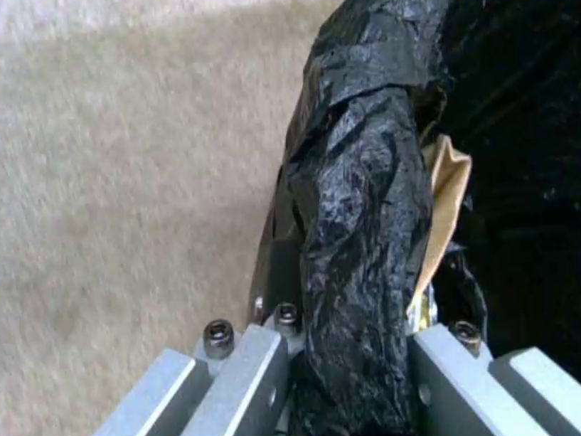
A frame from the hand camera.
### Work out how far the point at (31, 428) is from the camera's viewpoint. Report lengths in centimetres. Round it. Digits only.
25

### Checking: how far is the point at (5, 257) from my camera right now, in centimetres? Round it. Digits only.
26

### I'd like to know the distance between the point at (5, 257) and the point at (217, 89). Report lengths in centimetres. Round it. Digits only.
21

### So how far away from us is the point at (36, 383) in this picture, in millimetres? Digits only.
256

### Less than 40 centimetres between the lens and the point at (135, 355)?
Yes.

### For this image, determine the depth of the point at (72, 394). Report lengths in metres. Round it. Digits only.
0.26

